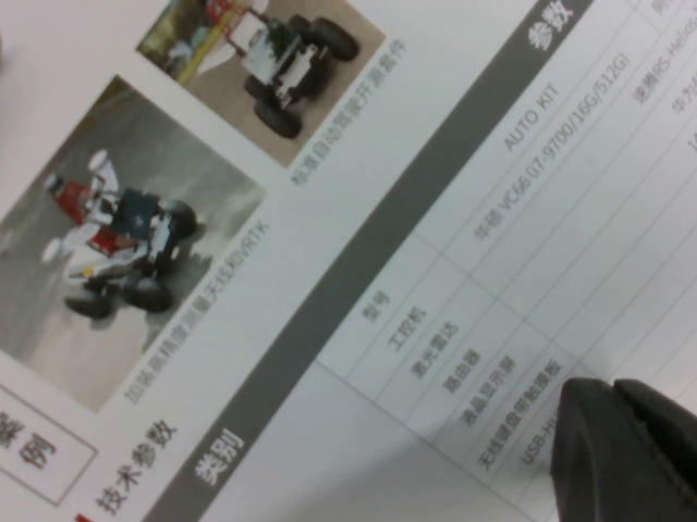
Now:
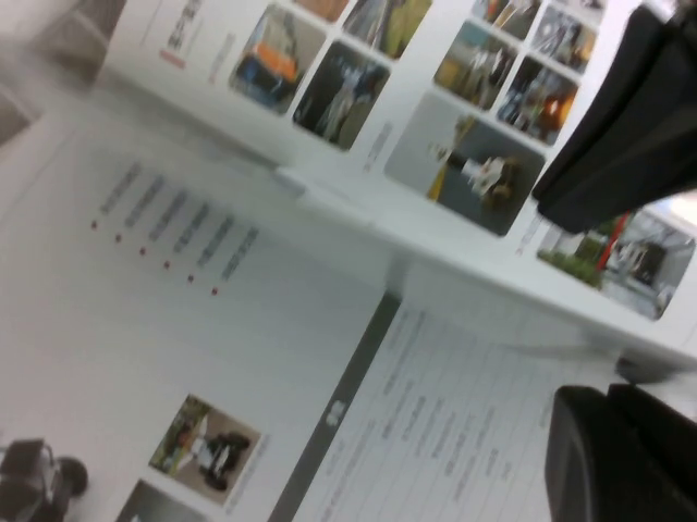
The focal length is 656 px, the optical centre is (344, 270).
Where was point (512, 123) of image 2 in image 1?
out of view
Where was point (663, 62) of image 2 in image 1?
moved
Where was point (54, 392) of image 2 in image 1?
out of view
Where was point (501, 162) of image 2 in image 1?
out of view
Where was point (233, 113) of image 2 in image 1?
out of view
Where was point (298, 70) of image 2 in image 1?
out of view
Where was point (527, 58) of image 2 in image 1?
out of view
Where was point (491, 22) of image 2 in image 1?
out of view
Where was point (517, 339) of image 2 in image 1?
out of view
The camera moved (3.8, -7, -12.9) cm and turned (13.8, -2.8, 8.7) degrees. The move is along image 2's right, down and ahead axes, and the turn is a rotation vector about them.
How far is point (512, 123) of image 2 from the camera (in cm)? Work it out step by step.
In image 1: out of view, so can't triangulate
Depth by eye: about 29.1 cm
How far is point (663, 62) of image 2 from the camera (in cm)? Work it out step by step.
In image 1: it moved, so can't triangulate
Depth by eye: about 18.5 cm
